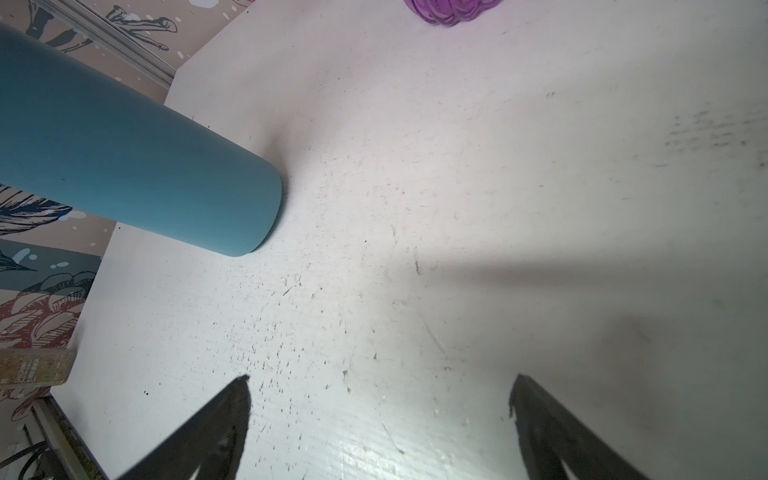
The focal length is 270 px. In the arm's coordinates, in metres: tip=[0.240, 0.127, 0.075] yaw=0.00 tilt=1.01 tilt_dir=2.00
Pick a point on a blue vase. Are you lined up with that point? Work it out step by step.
Blue vase: pixel (137, 166)
Spot straight below the gripper: (445, 379)
Error right in the picture: about -0.158 m
Error up in the picture: about 0.121 m
Picture right, in the arm's axes = (cos(yaw), sin(yaw)) = (cos(0.00), sin(0.00)) = (1.000, 0.000)
Picture up, in the arm's axes = (-sin(yaw), cos(yaw)) = (0.000, 1.000)
Move = error right * picture right + error up * picture up = -0.158 * (1.000, 0.000) + 0.121 * (0.000, 1.000) = (-0.158, 0.121) m
New position = tip + move = (0.240, 0.127) + (-0.158, 0.121) = (0.082, 0.248) m
Length of the move = sqrt((-0.158)^2 + 0.121^2) = 0.199 m
Lined up (within 0.02 m)? 0.199 >= 0.02, so no
